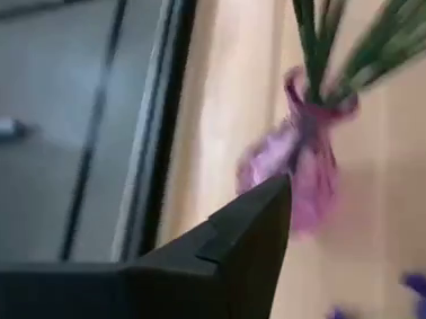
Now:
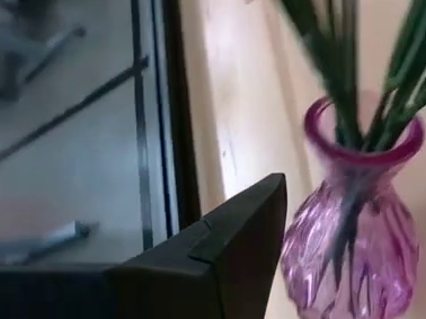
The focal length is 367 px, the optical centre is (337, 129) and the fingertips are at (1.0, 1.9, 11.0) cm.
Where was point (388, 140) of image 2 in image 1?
[336, 100]
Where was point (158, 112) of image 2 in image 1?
[160, 46]
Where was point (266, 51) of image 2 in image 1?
[267, 22]
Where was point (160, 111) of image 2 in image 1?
[163, 46]
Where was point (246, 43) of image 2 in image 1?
[252, 8]
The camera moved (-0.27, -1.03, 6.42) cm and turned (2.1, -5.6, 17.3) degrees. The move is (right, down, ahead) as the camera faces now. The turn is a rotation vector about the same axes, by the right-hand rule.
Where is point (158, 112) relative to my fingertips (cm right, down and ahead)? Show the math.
Same point in image 1: (160, 46)
Lens distortion: small
Corrected for the turn = (160, 46) rotated by (-2.1, 5.6, -17.3) degrees = (189, 111)
Parallax in x = 189 - 158 = 31 px
Pixels from centre = 189 - 337 = -148 px
Depth = (focal length * move right - pixels from centre * move ahead) / parallax = (367 * (-0.27) - (-148) * 6.42) / 31 = (-99.09 - (-950.16)) / 31 = 851.07 / 31 = 27.5 cm
Right of the camera = (x - centre x) * depth / focal length = (158 - 337) * 27.5 / 367 = -13.4 cm
Down from the camera = (y - centre y) * depth / focal length = (112 - 129) * 27.5 / 367 = -1.3 cm
From the fingertips = (right, down, depth) - fingertips = (-13.4, -1.3, 27.5) - (1.0, 1.9, 11.0) = (-14.4, -3.2, 16.5) cm
Between the fingers? no
